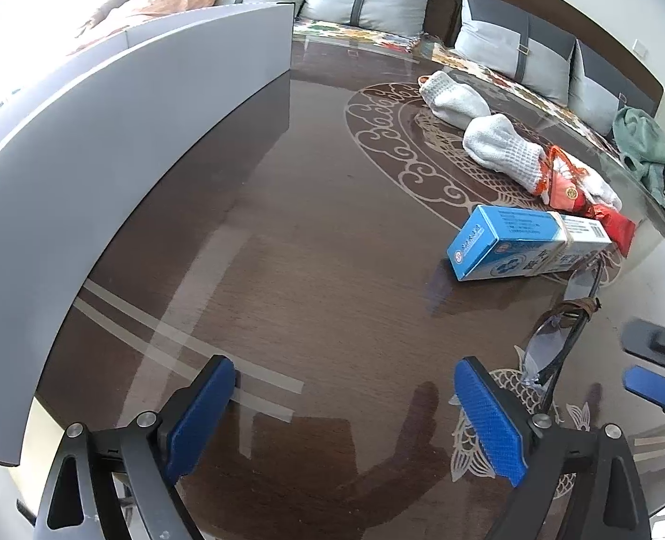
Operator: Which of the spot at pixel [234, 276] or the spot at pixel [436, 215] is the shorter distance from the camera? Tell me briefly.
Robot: The spot at pixel [234, 276], it seems.
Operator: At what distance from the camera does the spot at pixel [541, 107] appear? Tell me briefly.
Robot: Close to 703 mm.
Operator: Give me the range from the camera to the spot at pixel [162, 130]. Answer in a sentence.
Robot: The camera is 162 mm from the spot at pixel [162, 130].
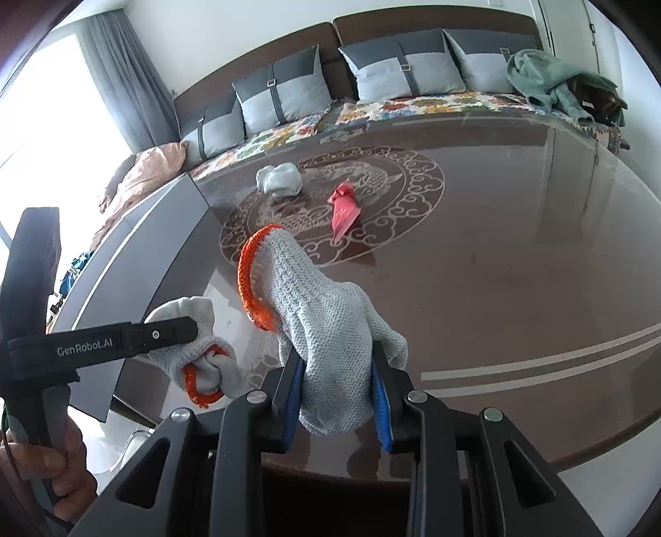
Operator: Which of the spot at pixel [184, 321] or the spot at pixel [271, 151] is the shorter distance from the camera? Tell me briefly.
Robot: The spot at pixel [184, 321], it seems.
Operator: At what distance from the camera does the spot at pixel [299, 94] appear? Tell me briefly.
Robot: Close to 1092 mm.
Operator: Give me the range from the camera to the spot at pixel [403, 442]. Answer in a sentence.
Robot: The camera is 60 mm from the spot at pixel [403, 442].
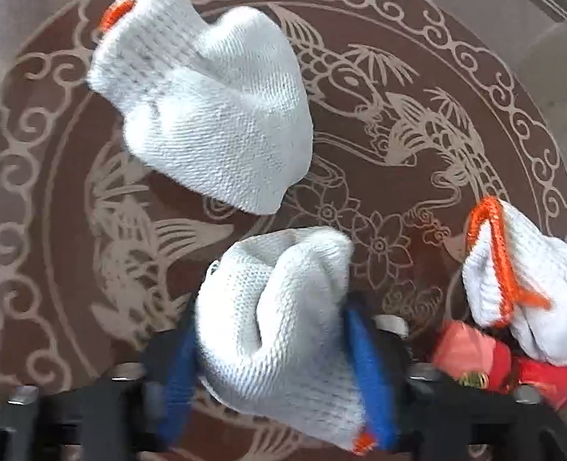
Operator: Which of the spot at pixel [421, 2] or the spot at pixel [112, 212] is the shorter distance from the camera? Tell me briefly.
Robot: The spot at pixel [112, 212], it seems.
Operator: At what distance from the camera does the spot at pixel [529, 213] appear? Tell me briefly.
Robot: Close to 184 mm.
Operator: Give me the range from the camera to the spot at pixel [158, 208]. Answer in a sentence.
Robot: The camera is 137 mm from the spot at pixel [158, 208].
